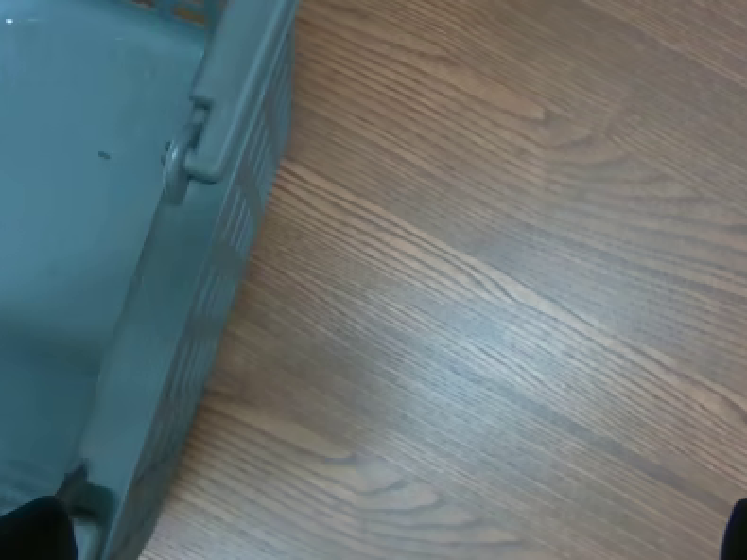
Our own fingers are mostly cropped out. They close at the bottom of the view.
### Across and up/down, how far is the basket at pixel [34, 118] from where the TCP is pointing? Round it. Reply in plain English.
Lining up the fingers on the basket at pixel [34, 118] means moving them 0.24 meters to the left and 0.01 meters up.

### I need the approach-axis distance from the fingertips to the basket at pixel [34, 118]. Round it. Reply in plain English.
Measured along the approach axis, the fingertips are short of the basket at pixel [34, 118] by 0.36 meters.

